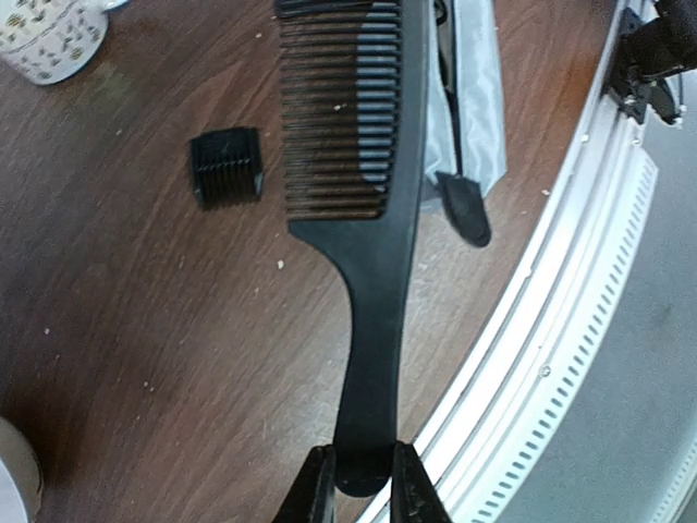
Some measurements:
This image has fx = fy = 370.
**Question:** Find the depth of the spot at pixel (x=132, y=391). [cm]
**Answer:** 22.3 cm

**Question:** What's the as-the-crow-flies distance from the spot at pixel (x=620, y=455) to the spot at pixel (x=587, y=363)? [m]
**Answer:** 0.150 m

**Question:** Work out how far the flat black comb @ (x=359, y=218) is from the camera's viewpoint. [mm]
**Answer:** 71 mm

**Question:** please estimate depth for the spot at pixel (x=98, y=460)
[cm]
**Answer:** 21.5 cm

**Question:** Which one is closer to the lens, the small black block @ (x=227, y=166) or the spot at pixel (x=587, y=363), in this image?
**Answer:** the small black block @ (x=227, y=166)

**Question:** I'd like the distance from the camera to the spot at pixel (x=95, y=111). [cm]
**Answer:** 21.5 cm

